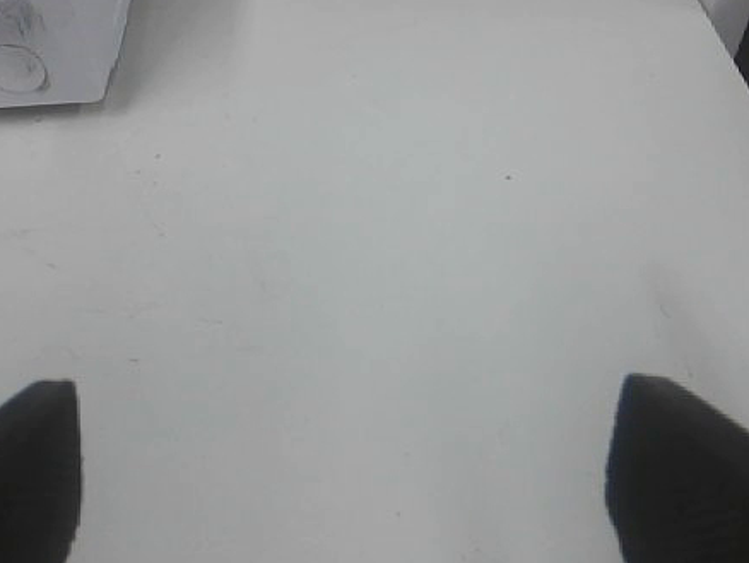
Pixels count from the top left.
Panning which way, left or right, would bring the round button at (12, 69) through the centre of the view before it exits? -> Left.
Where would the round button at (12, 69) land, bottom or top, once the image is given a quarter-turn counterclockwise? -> Bottom.
